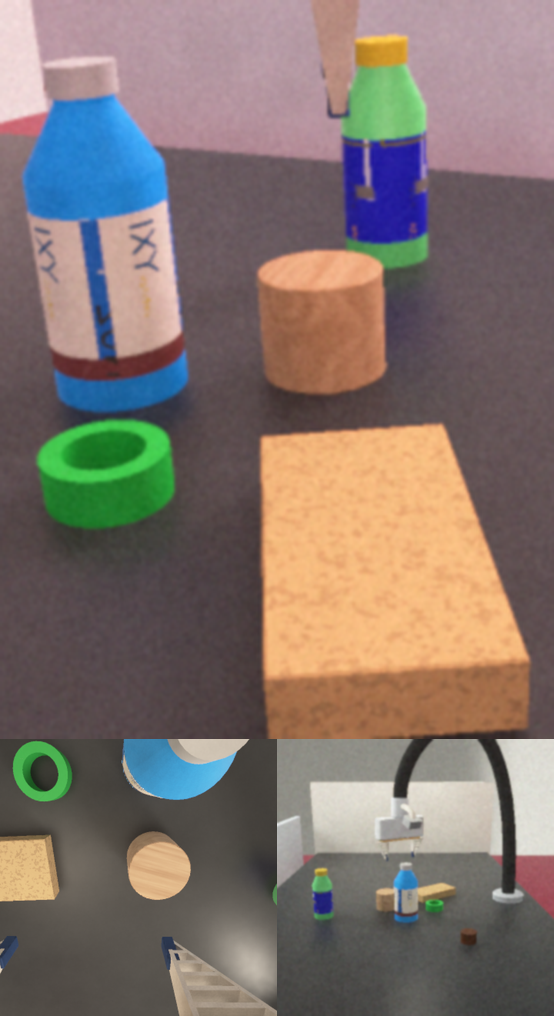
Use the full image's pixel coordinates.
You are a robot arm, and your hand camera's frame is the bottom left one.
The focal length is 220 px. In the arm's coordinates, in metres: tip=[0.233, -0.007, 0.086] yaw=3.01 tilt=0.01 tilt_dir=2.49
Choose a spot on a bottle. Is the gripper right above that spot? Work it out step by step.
Bottle: pixel (173, 770)
Where the gripper would land: (104, 864)
Offset right in the image ~ 0.042 m
Offset up in the image ~ 0.087 m
Image right, in the arm's axes = (cos(yaw), sin(yaw)) = (cos(3.01), sin(3.01)) = (-0.991, 0.131)
Image up, in the arm's axes = (-sin(yaw), cos(yaw)) = (-0.131, -0.991)
Move = offset right * image right + offset up * image up = 0.042 * (-0.991, 0.131) + 0.087 * (-0.131, -0.991) = (-0.053, -0.081) m
New position = tip + move = (0.233, -0.007) + (-0.053, -0.081) = (0.180, -0.088) m
Length of the move = sqrt((-0.053)**2 + (-0.081)**2) = 0.097 m
Lined up (within 0.02 m)? 0.097 >= 0.02, so no
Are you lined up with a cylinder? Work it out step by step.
Cylinder: pixel (157, 866)
Where the gripper would land: (104, 864)
Offset right in the image ~ 0.051 m
Offset up in the image ~ 0.015 m
Image right, in the arm's axes = (cos(yaw), sin(yaw)) = (cos(3.01), sin(3.01)) = (-0.991, 0.131)
Image up, in the arm's axes = (-sin(yaw), cos(yaw)) = (-0.131, -0.991)
Move = offset right * image right + offset up * image up = 0.051 * (-0.991, 0.131) + 0.015 * (-0.131, -0.991) = (-0.053, -0.008) m
New position = tip + move = (0.233, -0.007) + (-0.053, -0.008) = (0.180, -0.015) m
Length of the move = sqrt((-0.053)**2 + (-0.008)**2) = 0.054 m
Lined up (within 0.02 m)? 0.054 >= 0.02, so no
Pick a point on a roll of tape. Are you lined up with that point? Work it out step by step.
Roll of tape: pixel (25, 770)
Where the gripper would land: (104, 864)
Offset right in the image ~ -0.070 m
Offset up in the image ~ 0.095 m
Image right, in the arm's axes = (cos(yaw), sin(yaw)) = (cos(3.01), sin(3.01)) = (-0.991, 0.131)
Image up, in the arm's axes = (-sin(yaw), cos(yaw)) = (-0.131, -0.991)
Move = offset right * image right + offset up * image up = -0.070 * (-0.991, 0.131) + 0.095 * (-0.131, -0.991) = (0.057, -0.103) m
New position = tip + move = (0.233, -0.007) + (0.057, -0.103) = (0.290, -0.110) m
Length of the move = sqrt(0.057**2 + (-0.103)**2) = 0.118 m
Lined up (within 0.02 m)? 0.118 >= 0.02, so no
